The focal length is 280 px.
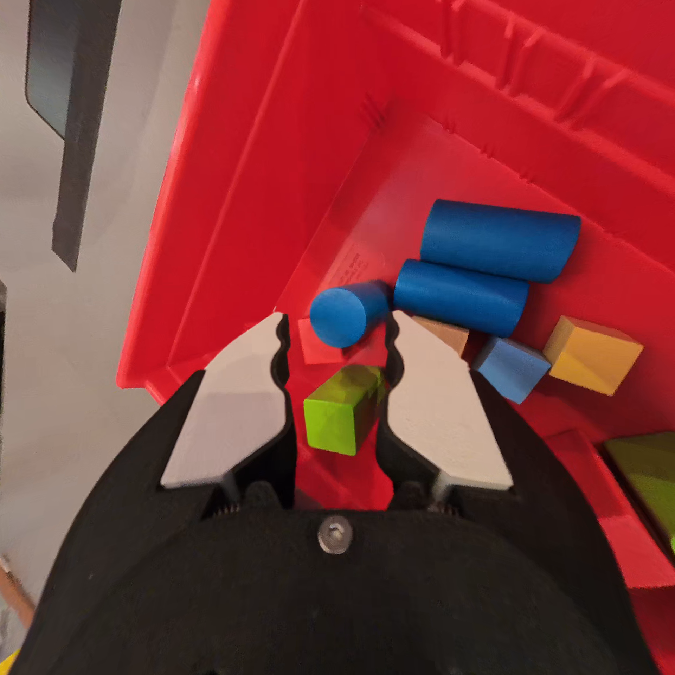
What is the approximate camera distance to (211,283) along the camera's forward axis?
15.5cm

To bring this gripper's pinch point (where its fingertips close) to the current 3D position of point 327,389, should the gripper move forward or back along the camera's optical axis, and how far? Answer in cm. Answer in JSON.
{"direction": "forward", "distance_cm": 2.5}

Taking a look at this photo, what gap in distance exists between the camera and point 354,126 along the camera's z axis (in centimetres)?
15.0

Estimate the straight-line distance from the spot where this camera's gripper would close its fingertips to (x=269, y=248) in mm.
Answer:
65

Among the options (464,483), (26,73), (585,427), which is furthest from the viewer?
(26,73)

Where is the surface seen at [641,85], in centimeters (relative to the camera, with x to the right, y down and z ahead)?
(7.4, -6.1, 6.9)

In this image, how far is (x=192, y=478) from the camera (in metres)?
0.06

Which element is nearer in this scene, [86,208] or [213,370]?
[213,370]

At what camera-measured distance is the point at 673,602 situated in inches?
5.16

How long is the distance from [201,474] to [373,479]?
0.15 metres

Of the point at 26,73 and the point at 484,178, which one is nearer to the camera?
the point at 484,178

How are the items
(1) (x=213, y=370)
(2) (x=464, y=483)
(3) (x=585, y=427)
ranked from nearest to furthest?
(2) (x=464, y=483) → (1) (x=213, y=370) → (3) (x=585, y=427)

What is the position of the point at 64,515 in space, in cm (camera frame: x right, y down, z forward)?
(-55.9, 36.4, 58.1)

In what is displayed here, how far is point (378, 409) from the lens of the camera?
0.18 metres

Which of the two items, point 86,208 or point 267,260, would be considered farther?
point 86,208

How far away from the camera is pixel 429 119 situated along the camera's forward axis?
0.493 feet

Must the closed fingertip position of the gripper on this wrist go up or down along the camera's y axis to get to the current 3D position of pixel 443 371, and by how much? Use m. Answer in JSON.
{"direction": "down", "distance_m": 0.021}

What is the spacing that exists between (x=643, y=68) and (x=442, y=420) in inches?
3.73

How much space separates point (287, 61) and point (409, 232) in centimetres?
9.7

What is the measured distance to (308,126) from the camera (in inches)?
5.12

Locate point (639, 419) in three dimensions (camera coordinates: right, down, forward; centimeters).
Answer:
(15.5, 4.2, 14.5)

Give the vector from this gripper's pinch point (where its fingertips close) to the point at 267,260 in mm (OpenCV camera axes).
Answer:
(-44, -37, 33)

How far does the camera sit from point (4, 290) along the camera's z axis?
1990 mm

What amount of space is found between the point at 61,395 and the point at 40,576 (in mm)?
812

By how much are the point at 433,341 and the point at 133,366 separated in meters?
0.15

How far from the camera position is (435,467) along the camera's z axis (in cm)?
6.3

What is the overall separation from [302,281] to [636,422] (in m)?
0.21
